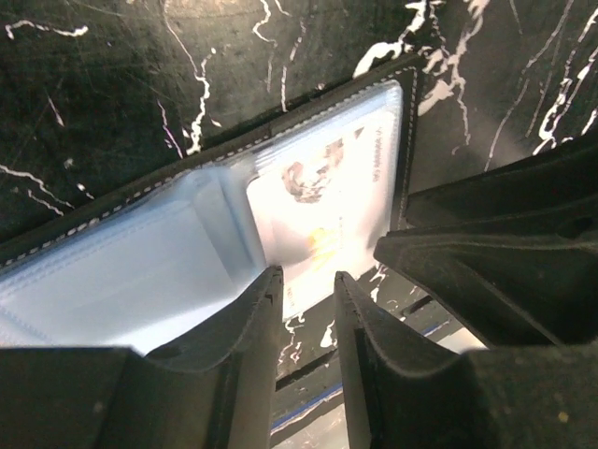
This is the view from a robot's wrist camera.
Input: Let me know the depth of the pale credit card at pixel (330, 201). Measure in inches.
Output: 6.1 in
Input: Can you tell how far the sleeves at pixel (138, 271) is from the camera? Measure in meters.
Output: 0.124 m
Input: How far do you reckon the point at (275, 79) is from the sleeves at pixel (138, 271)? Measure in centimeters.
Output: 6.9 cm
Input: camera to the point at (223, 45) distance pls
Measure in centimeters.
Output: 9.6 cm
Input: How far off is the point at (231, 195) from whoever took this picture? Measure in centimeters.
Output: 12.5 cm
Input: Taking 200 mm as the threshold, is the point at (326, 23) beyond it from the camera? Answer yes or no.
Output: no
